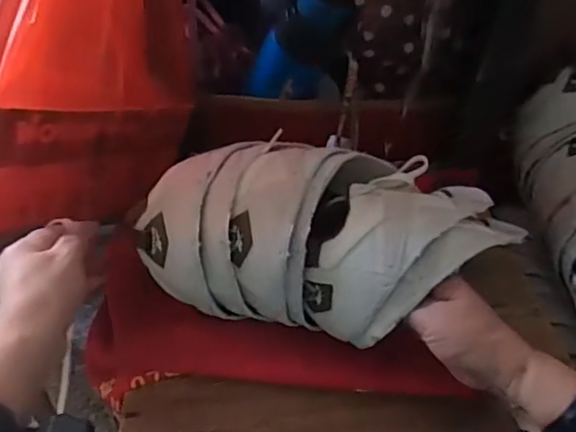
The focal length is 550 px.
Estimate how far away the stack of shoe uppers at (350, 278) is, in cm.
46.7
